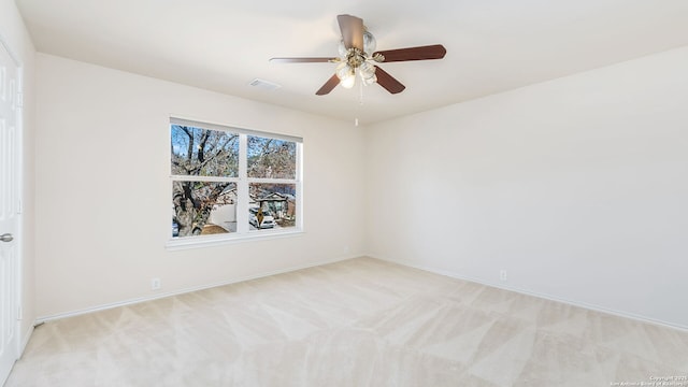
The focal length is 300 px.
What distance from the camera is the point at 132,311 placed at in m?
3.09

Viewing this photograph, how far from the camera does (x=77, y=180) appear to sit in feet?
9.91

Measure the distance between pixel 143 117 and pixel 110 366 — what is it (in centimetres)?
252

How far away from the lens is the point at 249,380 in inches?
78.7

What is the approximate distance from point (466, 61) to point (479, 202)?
198 cm

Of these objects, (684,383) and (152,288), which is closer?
(684,383)

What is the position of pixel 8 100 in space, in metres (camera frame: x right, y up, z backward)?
(-2.29, 0.63, -2.02)

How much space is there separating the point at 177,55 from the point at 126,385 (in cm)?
275

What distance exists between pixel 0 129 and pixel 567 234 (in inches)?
199

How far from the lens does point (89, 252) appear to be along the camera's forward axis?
10.1 feet

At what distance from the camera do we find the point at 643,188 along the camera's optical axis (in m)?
2.94

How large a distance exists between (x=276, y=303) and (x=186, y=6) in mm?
2866

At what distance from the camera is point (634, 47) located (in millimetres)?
2727

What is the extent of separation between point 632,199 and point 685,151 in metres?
0.57

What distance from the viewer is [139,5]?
2123 mm

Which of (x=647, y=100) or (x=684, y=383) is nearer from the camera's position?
(x=684, y=383)

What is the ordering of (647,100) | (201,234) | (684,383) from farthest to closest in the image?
1. (201,234)
2. (647,100)
3. (684,383)

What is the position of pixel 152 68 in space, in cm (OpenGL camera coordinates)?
(-204, 133, -316)

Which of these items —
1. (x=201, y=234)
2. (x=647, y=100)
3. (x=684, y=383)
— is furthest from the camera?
(x=201, y=234)

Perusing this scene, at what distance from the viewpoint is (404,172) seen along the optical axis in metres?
5.11

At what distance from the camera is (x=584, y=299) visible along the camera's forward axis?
10.7ft

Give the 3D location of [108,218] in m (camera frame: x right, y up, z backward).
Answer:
(-2.53, -0.27, -3.18)

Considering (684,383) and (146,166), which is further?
(146,166)
